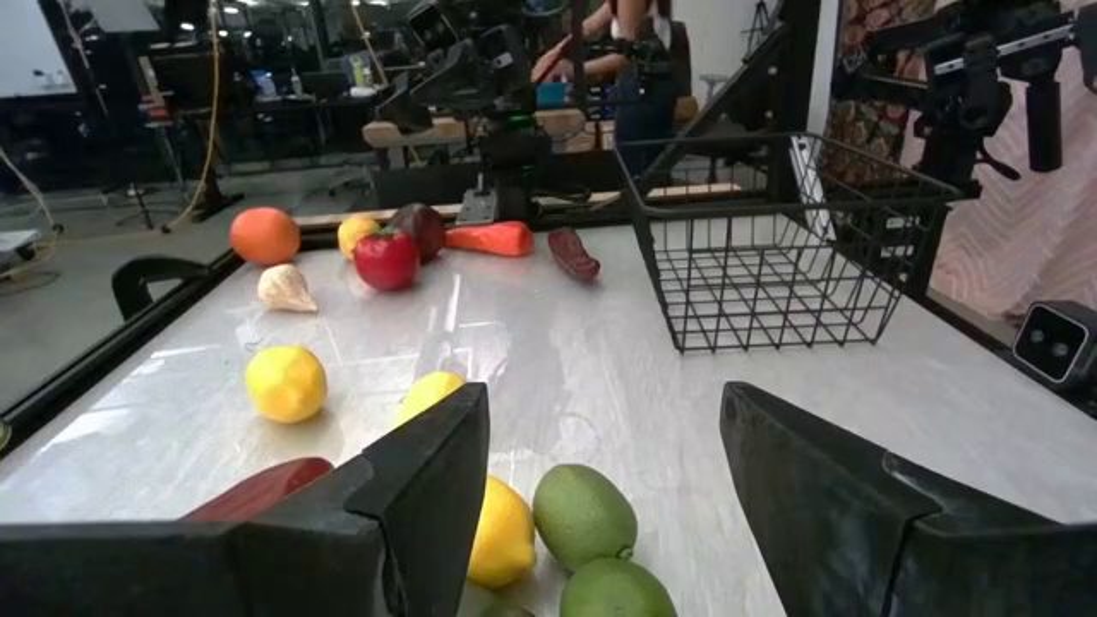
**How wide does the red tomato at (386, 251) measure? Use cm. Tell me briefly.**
In reality, the red tomato at (386, 251) is 6.5 centimeters wide.

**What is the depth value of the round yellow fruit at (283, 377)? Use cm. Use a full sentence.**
Seen from the camera, the round yellow fruit at (283, 377) lies at a depth of 37.1 centimeters.

